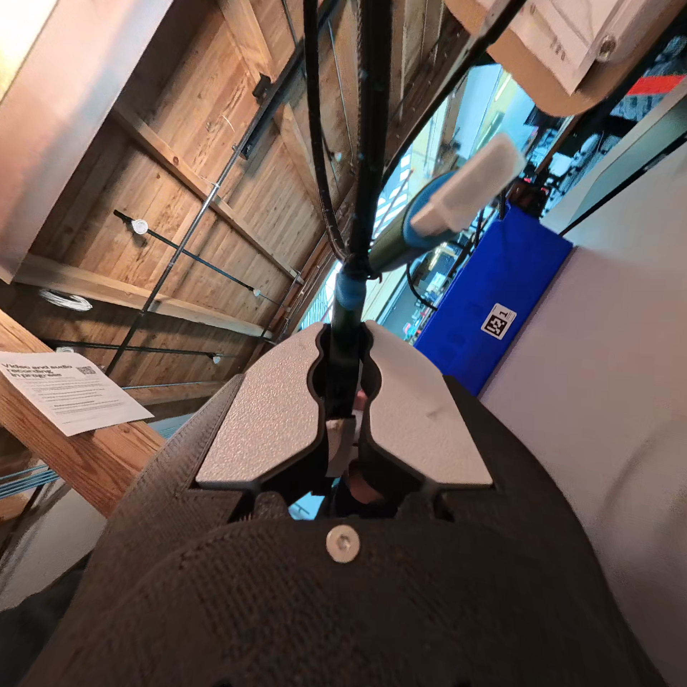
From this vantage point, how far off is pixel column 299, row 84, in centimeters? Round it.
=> 336 centimeters
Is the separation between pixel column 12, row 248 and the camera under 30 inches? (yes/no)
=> No
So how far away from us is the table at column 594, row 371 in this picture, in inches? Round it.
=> 8 inches
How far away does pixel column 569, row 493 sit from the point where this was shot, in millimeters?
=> 156 millimeters
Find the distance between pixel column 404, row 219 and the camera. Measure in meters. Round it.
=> 0.08 meters
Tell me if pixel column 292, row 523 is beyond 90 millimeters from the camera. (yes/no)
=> No
